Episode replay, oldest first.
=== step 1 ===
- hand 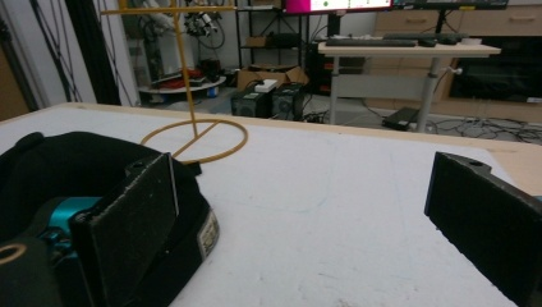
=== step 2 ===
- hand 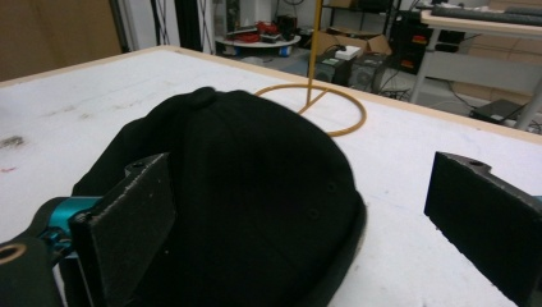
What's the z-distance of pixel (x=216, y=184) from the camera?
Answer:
approximately 13.2 cm
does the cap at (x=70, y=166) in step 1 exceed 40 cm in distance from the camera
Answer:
no
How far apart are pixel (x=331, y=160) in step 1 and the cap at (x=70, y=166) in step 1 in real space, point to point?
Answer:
approximately 27.4 cm
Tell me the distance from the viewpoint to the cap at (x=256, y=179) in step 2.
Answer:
approximately 14.5 cm
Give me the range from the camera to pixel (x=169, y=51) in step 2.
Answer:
approximately 59.2 cm
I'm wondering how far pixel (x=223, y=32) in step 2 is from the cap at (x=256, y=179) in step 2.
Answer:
approximately 296.2 cm
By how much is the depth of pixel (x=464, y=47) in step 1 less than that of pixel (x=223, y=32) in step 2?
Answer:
154.1 cm
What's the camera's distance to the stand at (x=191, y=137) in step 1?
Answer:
approximately 43.0 cm
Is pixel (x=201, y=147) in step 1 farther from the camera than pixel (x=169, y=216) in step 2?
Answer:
yes
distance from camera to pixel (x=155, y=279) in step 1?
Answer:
approximately 16.9 cm
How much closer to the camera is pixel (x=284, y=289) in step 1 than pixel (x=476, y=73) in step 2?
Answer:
134.1 cm
